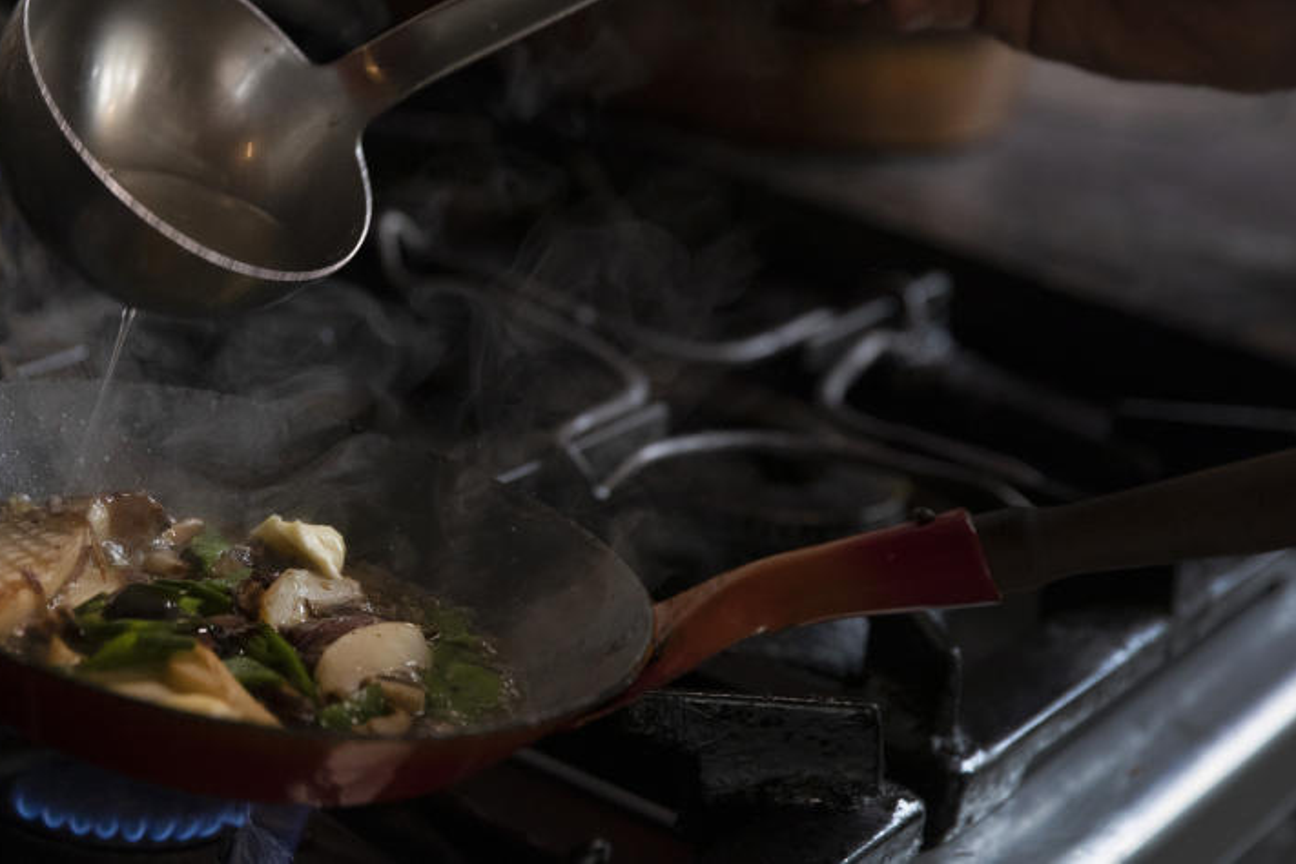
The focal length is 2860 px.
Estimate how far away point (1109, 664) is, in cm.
76.4
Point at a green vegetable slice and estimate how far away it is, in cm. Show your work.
Position in the image: (137, 646)
Edges: (81, 662), (194, 637)
Apparent span = sqrt((194 - 81)**2 + (662 - 637)**2) = 116 px
True span ~ 2.5 cm
Distance = focal length * true span / apparent span = 2860 * 2.5 / 116 = 61.6 cm
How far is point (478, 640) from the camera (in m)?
0.69
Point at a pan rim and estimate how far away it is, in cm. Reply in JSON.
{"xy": [179, 715], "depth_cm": 57.9}
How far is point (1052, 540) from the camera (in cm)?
63.4
